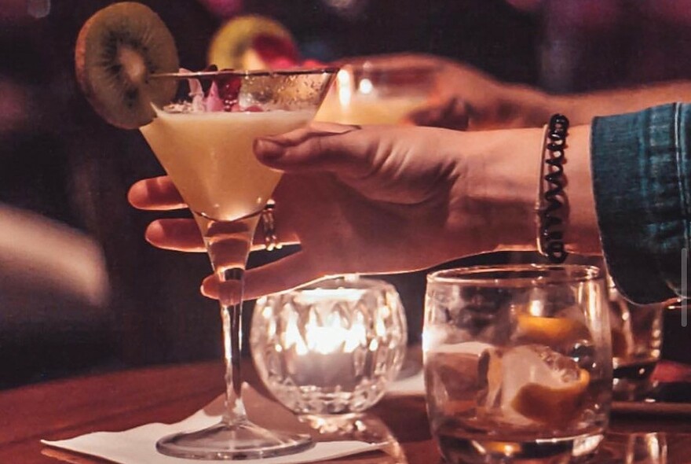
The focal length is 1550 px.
Input: How long is the sugared glass rim at (246, 72) physically (cm)? Roughly is fine. Number only.
Output: 9
Input: how far away is the cocktail glass stem at (232, 343) from the camera in this shot
Measure in cm. Roughly is fine. Number only.
Output: 75
Input: Set the gripper width for the glass votive holder: how wide is it (cm)? Roughly is fine. Number only.
Output: 8
Input: Find the distance between the glass votive holder and the camera. Measure in cm. Roughly is fine. Number only.
Output: 77
